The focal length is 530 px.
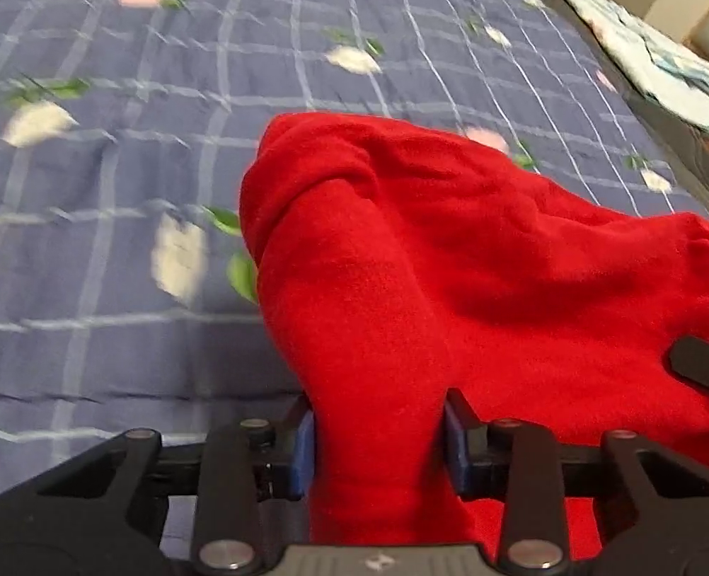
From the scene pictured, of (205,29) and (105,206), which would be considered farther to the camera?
(205,29)

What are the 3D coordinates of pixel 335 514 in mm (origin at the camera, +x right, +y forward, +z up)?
(-5, 125, -58)

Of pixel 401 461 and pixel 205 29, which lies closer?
pixel 401 461

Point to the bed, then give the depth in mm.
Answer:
[57, 180], 271 mm

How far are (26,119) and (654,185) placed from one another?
59.8cm

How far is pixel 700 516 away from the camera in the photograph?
2.32 inches

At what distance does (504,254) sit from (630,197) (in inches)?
15.07

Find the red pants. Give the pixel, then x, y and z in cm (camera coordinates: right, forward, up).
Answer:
(483, 279), at (4.4, 17.7, 0.3)

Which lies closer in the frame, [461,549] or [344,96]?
[461,549]

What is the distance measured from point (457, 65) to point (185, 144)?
312 mm

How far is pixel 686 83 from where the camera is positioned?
3.276ft

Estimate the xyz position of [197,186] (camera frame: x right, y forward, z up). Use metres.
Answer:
(-0.095, 0.302, 0.060)

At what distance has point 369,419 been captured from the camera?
0.13 m

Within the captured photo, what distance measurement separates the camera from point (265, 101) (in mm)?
381

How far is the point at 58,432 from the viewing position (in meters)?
0.20

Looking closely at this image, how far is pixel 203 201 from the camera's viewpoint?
11.65 inches

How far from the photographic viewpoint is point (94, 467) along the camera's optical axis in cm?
8.4

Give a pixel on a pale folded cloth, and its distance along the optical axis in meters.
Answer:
(653, 60), 0.971 meters

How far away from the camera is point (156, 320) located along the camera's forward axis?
0.24 metres

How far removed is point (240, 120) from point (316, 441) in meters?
0.29
